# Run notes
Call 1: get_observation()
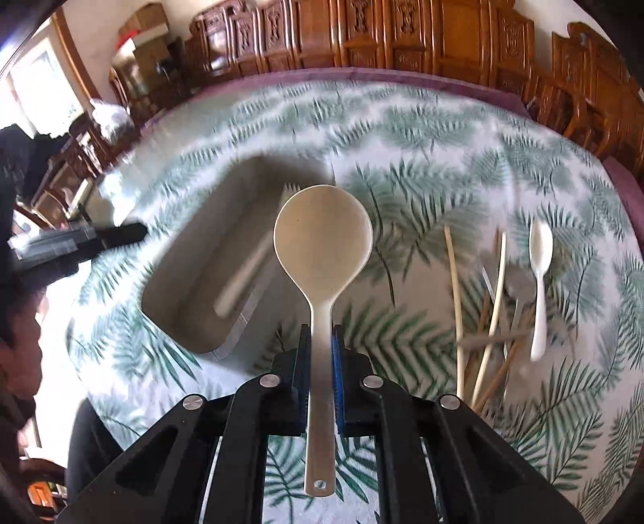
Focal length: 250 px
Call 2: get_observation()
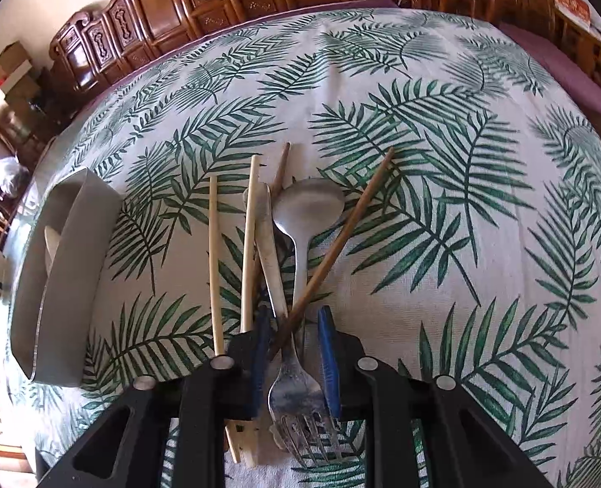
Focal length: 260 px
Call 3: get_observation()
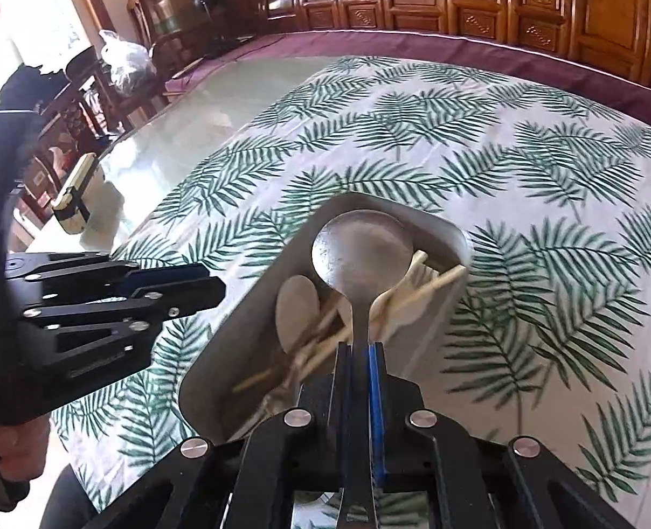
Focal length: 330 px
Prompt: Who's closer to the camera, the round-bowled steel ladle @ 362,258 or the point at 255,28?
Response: The round-bowled steel ladle @ 362,258.

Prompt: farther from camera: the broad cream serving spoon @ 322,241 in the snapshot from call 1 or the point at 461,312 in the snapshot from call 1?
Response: The point at 461,312 in the snapshot from call 1.

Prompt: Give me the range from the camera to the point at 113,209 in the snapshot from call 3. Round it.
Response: 47 cm.

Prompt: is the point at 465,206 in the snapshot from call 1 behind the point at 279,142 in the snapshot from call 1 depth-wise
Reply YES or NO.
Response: NO.

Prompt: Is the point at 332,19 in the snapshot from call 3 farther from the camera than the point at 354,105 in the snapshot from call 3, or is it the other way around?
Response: The point at 332,19 in the snapshot from call 3.

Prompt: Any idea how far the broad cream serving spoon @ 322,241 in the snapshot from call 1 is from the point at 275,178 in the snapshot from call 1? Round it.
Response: 17 cm.

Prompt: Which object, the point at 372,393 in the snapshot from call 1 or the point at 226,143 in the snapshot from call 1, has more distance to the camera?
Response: The point at 226,143 in the snapshot from call 1.

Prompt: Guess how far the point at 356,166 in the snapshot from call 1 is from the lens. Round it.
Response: 29 cm.

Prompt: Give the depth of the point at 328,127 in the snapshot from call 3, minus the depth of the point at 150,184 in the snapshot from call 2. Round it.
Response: 22 cm.

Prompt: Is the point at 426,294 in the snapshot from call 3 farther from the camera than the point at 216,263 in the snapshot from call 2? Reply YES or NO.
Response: YES.

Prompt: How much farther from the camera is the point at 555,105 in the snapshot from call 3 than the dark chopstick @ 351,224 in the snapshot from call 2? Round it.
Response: 22 cm.

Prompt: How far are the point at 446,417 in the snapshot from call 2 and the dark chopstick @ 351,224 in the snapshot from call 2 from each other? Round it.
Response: 11 cm.

